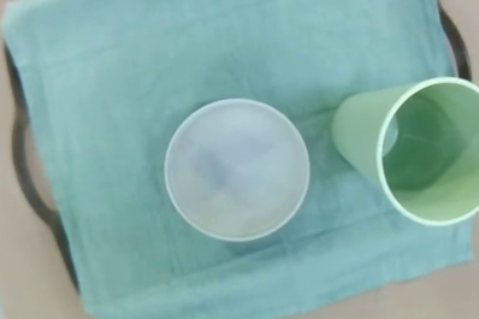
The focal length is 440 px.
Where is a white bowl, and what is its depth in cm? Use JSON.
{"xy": [236, 155], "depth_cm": 37.7}
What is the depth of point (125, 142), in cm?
37.4
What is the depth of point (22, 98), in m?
0.349
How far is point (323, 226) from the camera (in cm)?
41.8
